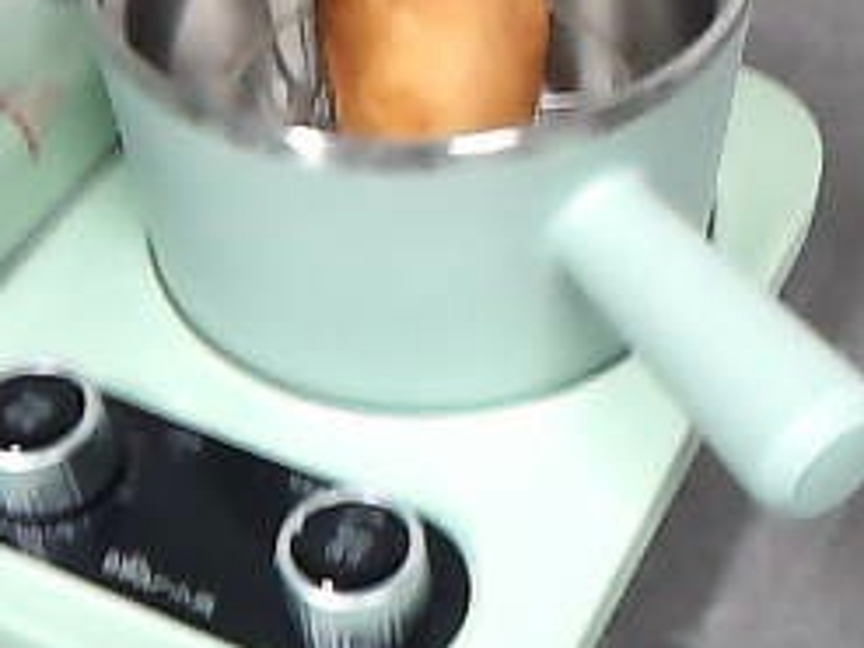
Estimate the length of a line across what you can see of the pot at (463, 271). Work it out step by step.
Physical size ≈ 14.5 cm
Edges: (152, 247), (730, 93)
Size in the image = √((730 - 152)² + (247 - 93)²) = 598 px
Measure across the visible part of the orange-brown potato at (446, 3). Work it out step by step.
Physical size ≈ 5.3 cm
Edges: (320, 3), (547, 3)
Size in the image = 547 - 320 = 227 px
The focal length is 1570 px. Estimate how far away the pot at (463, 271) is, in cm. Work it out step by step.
Distance = focal length × physical size / size in the image = 1570 × 14.5 / 598 = 38.1 cm
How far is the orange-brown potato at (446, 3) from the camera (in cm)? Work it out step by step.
Distance = focal length × physical size / size in the image = 1570 × 5.3 / 227 = 36.7 cm
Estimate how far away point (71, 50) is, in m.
0.43
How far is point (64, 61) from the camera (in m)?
0.43
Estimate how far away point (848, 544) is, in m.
0.43
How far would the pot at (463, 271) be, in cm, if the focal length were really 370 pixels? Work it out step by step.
Distance = focal length × physical size / size in the image = 370 × 14.5 / 598 = 9.0 cm
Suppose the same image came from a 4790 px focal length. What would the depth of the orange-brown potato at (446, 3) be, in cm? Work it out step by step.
Distance = focal length × physical size / size in the image = 4790 × 5.3 / 227 = 111.8 cm
